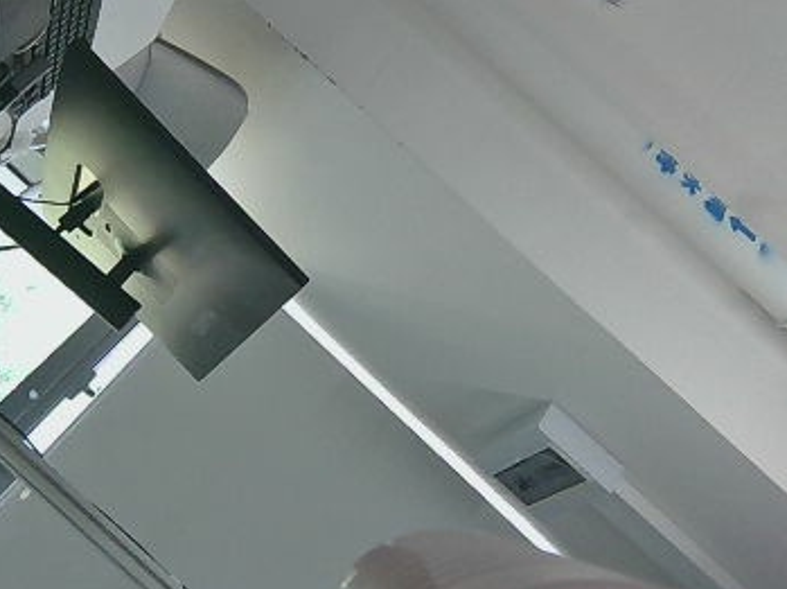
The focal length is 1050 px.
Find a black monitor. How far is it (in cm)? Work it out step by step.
Position in the image: (143, 233)
Opposite edges: (48, 145), (237, 344)
Span in the image = sqrt((237 - 48)^2 + (344 - 145)^2) = 274 px
Physical span ≈ 30.9 cm
Distance from the camera = focal length * physical span / span in the image = 1050 * 30.9 / 274 = 118.4 cm
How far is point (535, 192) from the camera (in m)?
2.433
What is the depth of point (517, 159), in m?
2.457
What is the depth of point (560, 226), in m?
2.417
